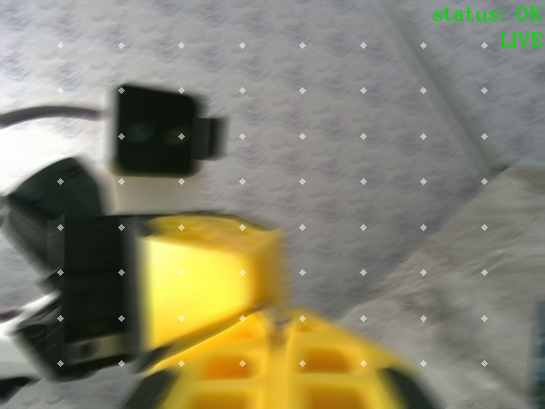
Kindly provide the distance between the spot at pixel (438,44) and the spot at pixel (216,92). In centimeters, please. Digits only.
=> 45.9
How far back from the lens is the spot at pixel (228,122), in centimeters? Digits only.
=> 66.4
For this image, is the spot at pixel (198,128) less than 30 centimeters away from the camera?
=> yes
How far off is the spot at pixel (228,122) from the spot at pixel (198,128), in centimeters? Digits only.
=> 51.4
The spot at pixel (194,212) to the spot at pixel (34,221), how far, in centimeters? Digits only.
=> 11.5
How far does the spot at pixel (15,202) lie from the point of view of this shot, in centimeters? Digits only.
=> 19.7
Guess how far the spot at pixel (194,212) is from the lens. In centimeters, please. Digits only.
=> 15.6
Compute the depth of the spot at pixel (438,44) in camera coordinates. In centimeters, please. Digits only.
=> 66.6
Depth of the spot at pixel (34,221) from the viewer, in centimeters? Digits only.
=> 19.8
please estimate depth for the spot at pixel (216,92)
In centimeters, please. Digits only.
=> 65.6
